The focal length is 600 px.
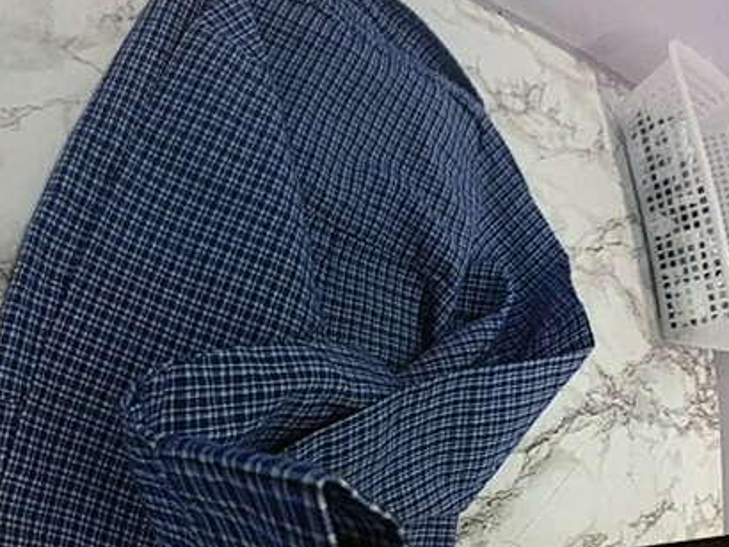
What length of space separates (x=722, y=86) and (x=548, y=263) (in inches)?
17.67

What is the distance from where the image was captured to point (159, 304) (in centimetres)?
27.5

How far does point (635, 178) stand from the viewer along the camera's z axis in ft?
1.983

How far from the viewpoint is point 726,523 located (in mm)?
653

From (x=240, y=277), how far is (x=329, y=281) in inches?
2.76

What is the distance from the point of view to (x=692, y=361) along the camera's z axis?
630mm

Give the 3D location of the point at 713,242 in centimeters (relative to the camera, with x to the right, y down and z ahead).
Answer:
(33.7, -3.5, 51.3)

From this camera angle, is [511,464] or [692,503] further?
[692,503]

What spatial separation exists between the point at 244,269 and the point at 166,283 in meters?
0.040

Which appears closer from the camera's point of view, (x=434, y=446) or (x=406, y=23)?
(x=434, y=446)

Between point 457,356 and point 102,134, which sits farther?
point 457,356

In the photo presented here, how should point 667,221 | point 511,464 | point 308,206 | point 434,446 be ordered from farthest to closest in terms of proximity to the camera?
point 667,221, point 511,464, point 308,206, point 434,446

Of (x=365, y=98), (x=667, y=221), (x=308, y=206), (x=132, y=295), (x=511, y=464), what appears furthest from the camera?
(x=667, y=221)

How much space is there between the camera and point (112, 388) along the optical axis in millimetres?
254

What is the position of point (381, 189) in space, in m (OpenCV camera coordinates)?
(0.010, -0.052, 0.366)

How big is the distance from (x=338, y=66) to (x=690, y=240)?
0.396 metres

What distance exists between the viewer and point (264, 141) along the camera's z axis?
30.9 centimetres

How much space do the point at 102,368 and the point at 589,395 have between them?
0.396 meters

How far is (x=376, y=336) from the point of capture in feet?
1.168

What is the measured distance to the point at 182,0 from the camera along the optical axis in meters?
0.315

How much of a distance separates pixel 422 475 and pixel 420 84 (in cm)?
25.5

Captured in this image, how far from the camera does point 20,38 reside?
27.0cm

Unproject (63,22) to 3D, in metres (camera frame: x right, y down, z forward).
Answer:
(-0.166, -0.142, 0.285)
